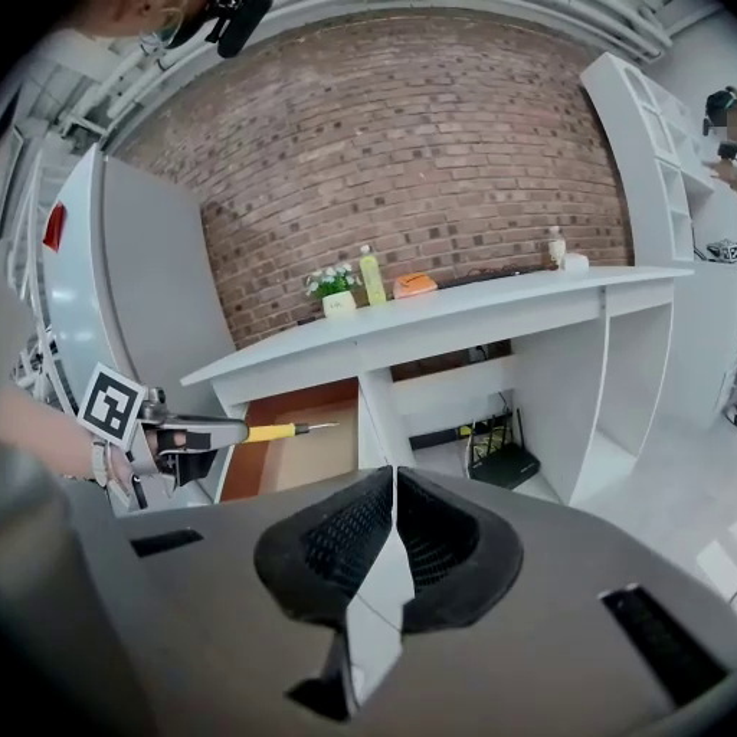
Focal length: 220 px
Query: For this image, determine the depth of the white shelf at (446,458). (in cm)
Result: That's 94.4 centimetres.
